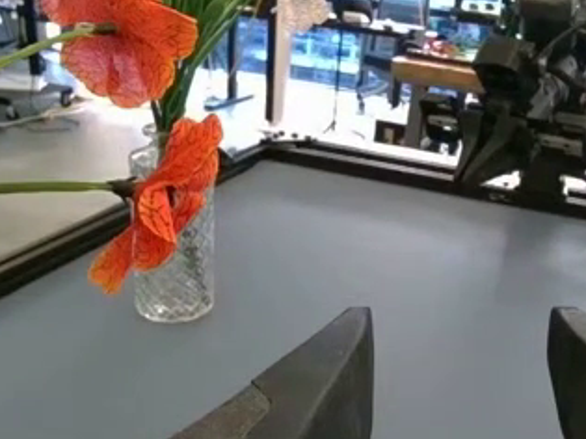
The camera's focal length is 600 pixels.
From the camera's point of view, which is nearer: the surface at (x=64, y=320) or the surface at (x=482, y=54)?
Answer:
The surface at (x=64, y=320)
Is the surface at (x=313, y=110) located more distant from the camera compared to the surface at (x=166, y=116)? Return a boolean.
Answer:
True
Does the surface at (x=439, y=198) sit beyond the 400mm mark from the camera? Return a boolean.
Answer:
True
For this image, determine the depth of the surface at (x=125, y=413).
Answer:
366mm
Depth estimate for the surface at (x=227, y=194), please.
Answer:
712mm
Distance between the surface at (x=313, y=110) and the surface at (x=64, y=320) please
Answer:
4034mm
